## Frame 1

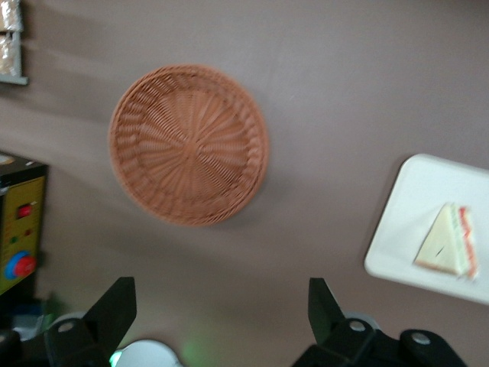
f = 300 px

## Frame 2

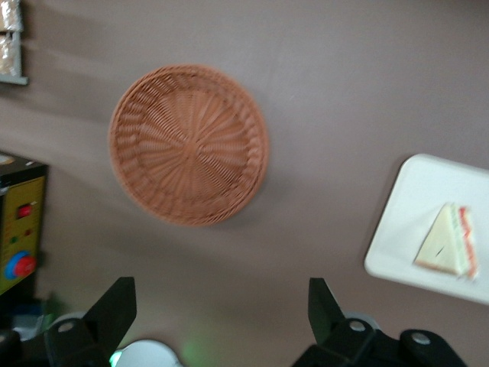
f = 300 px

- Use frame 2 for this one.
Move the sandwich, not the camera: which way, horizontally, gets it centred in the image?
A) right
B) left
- B
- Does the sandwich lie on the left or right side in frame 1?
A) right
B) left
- A
